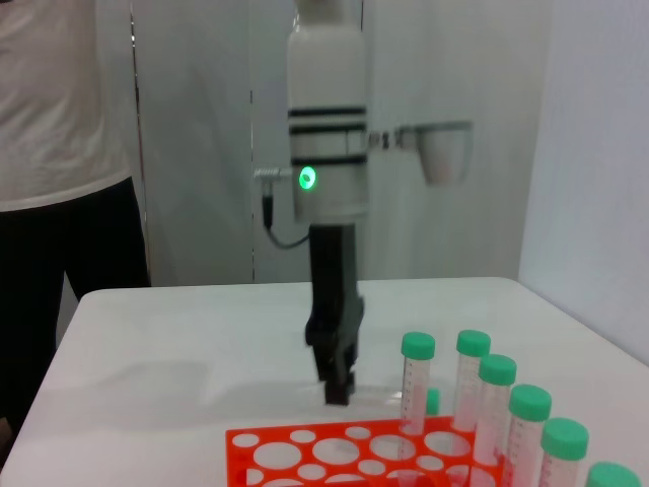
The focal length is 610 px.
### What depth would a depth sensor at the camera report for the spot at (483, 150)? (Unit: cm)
Approx. 130.2 centimeters

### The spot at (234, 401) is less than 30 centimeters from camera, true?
No

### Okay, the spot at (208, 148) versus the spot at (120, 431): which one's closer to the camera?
The spot at (120, 431)

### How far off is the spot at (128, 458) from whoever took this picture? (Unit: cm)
Approx. 47.5 centimeters

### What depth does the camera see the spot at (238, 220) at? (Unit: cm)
Approx. 218.7 centimeters

